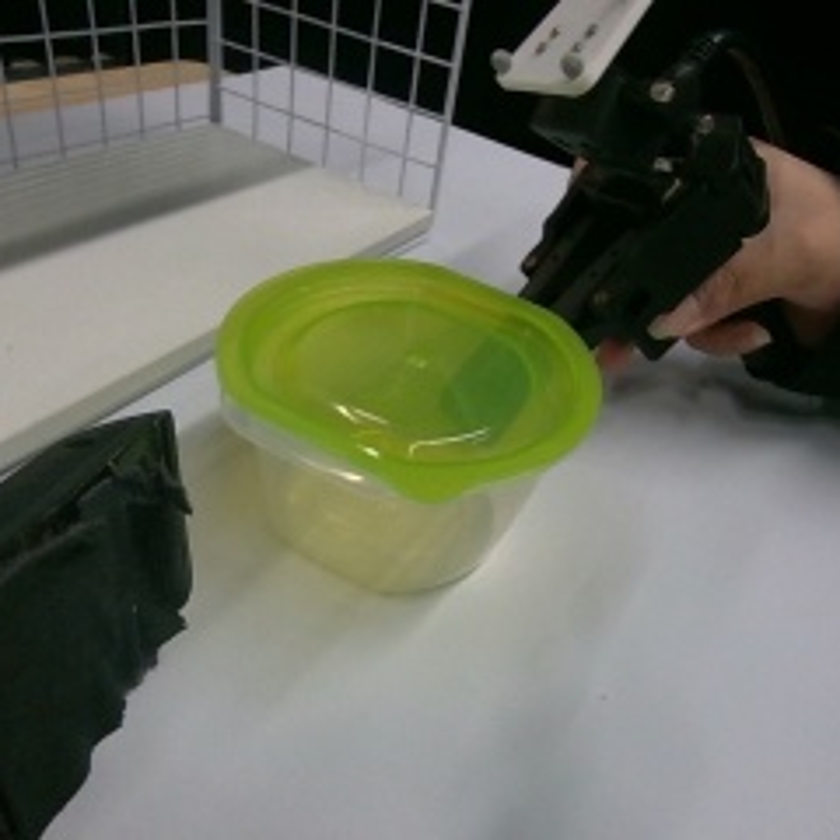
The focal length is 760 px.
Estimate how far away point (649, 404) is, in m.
0.327
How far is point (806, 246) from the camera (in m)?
0.275
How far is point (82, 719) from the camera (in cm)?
7.4
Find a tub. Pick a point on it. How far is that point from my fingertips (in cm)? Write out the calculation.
Where the fingertips would meet: pixel (545, 463), depth ≈ 11.2 cm
Tub: pixel (411, 397), depth ≈ 23.5 cm
Ahead = object depth - fingertip depth = 23.5 - 11.2 = 12.3 cm
Right of the fingertips ≈ -3.0 cm
Down from the fingertips ≈ -1.3 cm
Distance = √(ahead² + right² + down²) = √(12.3² + (-3.0)² + (-1.3)²) = 12.7 cm
